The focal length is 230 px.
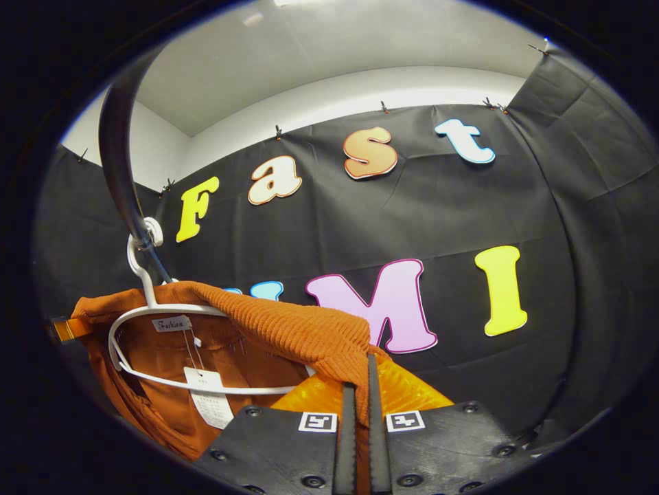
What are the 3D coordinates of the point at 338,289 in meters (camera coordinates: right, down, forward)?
(0.023, 0.134, 0.604)

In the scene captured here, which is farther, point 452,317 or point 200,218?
point 200,218

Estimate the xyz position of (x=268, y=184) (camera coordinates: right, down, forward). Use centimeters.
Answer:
(-24.7, -27.8, 80.9)

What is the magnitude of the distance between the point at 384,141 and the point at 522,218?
0.586 metres

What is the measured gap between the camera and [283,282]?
0.669 m

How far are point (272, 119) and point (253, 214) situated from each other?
1.159m

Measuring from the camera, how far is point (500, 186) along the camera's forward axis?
1.796ft

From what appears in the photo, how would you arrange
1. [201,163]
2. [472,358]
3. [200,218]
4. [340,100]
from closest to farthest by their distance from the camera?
[472,358] < [200,218] < [340,100] < [201,163]

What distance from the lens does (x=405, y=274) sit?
1.835 feet

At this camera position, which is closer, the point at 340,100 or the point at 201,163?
the point at 340,100

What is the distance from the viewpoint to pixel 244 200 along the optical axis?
815mm

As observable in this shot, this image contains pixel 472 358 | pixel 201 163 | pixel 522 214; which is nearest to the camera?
pixel 472 358

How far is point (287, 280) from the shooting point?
0.665 meters

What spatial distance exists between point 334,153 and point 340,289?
1.852 feet

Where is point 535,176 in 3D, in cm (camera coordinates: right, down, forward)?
(77.1, -32.7, 51.0)

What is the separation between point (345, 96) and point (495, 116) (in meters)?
1.090

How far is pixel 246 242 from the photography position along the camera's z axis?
75.3cm

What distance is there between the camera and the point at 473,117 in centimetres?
66.2

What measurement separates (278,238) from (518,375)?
0.937 metres

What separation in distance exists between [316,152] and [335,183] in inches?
8.24

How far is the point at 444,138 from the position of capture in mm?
660

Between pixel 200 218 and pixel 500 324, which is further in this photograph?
pixel 200 218

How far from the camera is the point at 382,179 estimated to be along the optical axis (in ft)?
2.231
